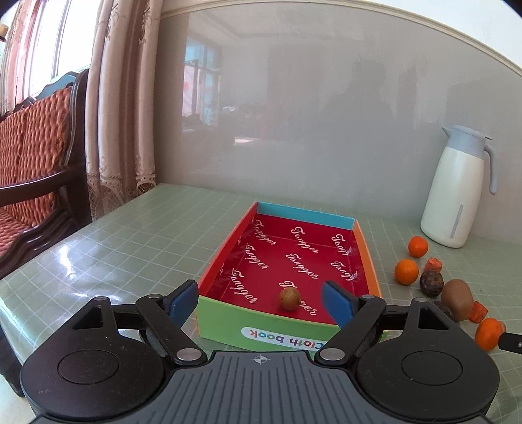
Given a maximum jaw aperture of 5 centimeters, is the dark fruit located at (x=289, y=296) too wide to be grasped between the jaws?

No.

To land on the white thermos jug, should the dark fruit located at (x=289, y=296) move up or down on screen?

Up.

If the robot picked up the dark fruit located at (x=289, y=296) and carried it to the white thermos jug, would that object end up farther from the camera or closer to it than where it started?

Farther.

